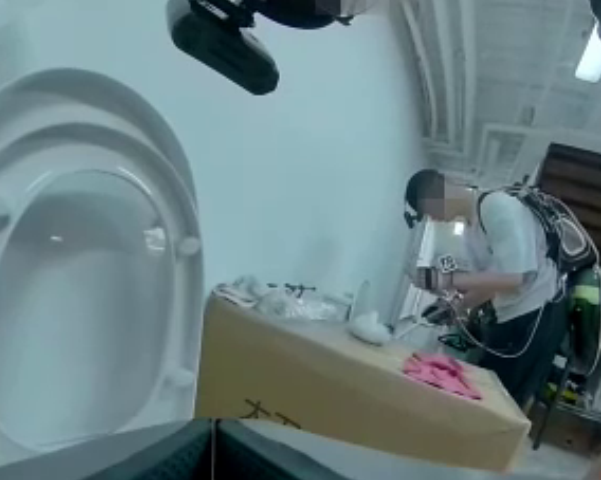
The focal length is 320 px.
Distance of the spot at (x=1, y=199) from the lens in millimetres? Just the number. 205
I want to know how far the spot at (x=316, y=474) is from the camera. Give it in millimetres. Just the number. 71
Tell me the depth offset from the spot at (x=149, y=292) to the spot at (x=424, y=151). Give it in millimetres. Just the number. 3766
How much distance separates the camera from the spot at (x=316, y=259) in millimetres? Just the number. 1588
